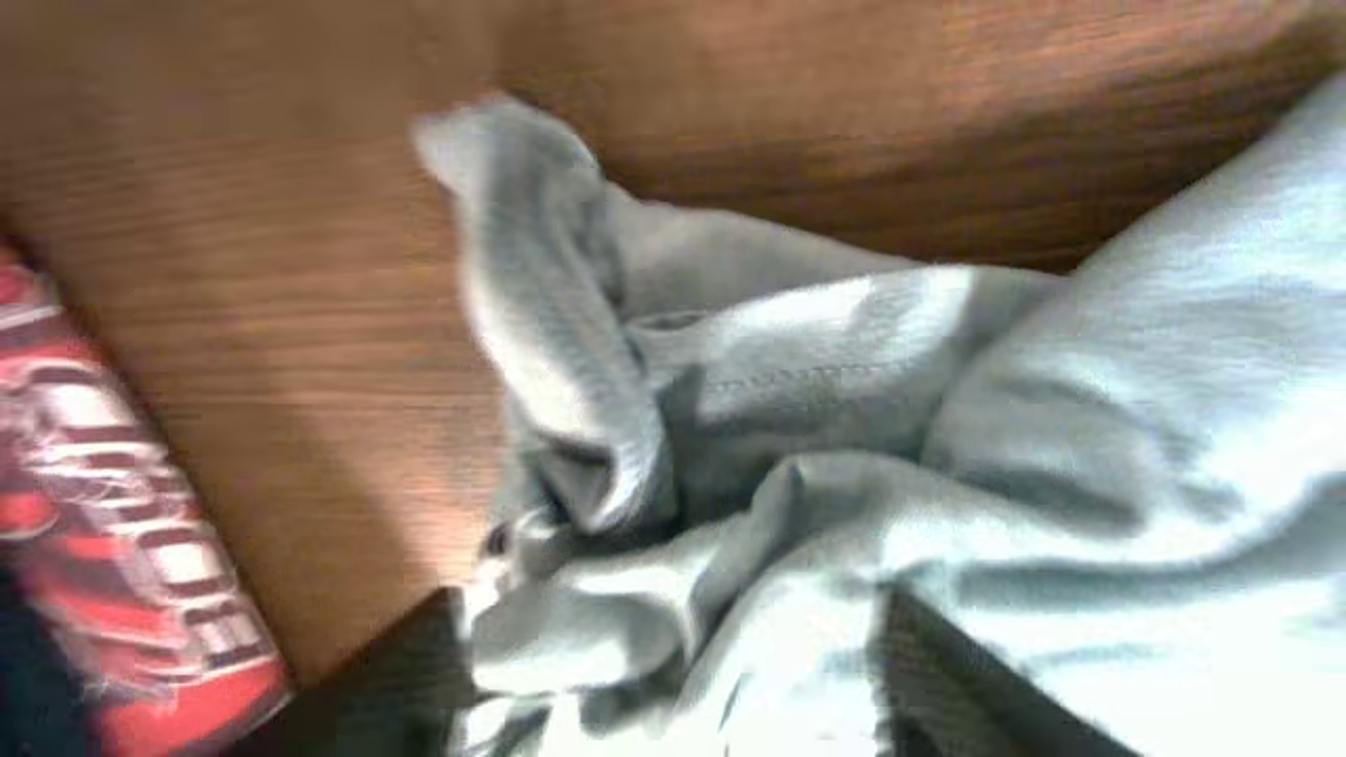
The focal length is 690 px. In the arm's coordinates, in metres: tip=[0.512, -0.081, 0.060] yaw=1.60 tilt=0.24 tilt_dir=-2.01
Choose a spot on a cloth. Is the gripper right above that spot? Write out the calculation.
Cloth: at (829, 427)
Spot straight below the gripper: (690, 556)
Offset right in the picture ≈ 0.021 m
Offset up in the picture ≈ 0.018 m
Picture right, in the arm's axes = (cos(yaw), sin(yaw)) = (cos(1.60), sin(1.60)) = (-0.029, 1.000)
Picture up, in the arm's axes = (-sin(yaw), cos(yaw)) = (-1.000, -0.029)
Move = offset right × picture right + offset up × picture up = 0.021 × (-0.029, 1.000) + 0.018 × (-1.000, -0.029) = (-0.019, 0.020) m
New position = tip + move = (0.512, -0.081) + (-0.019, 0.020) = (0.493, -0.061) m
Length of the move = √((-0.019)² + 0.020²) = 0.028 m
Lined up (within 0.02 m)? 0.028 ≥ 0.02, so no
